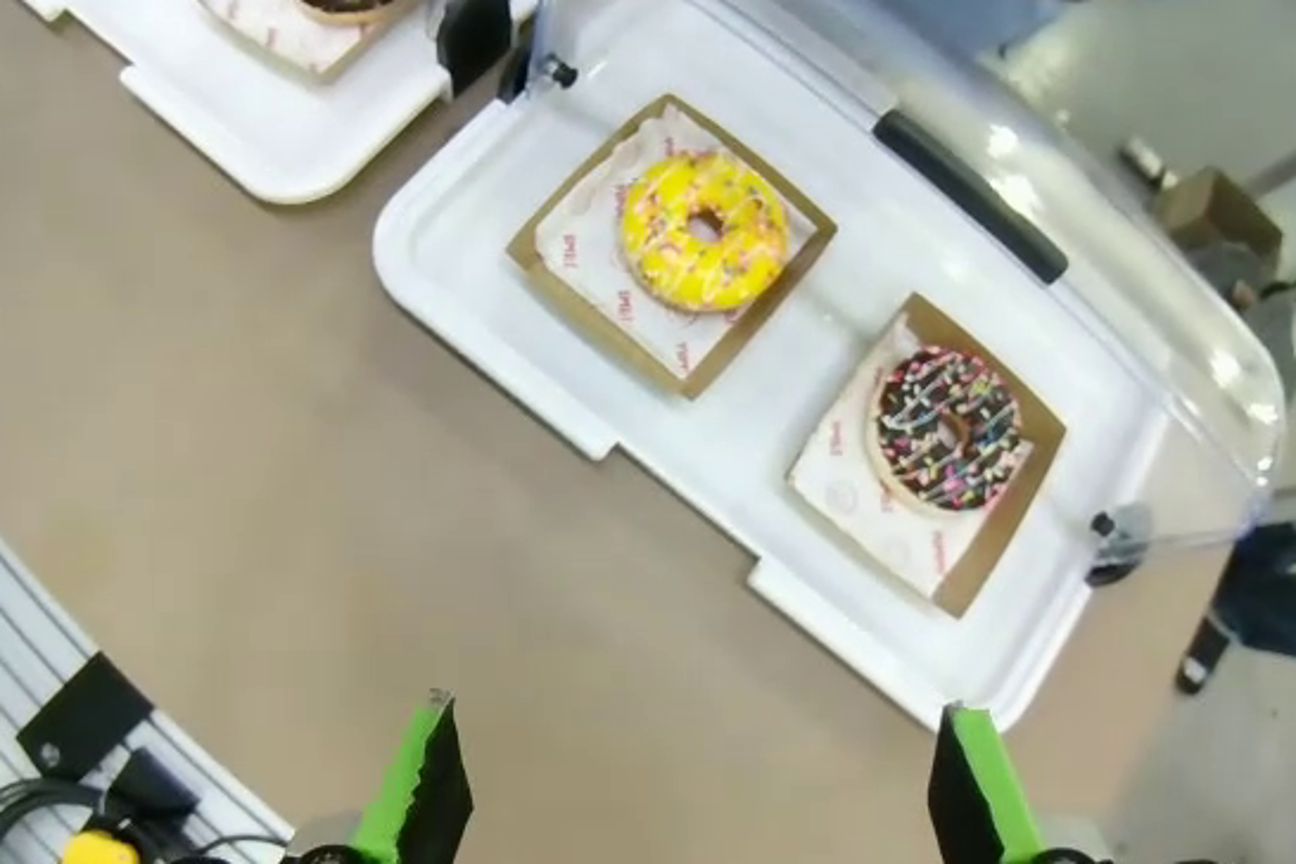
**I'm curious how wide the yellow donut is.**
0.091 m

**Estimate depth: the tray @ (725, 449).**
0.468 m

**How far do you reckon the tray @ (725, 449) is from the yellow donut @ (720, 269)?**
0.098 m

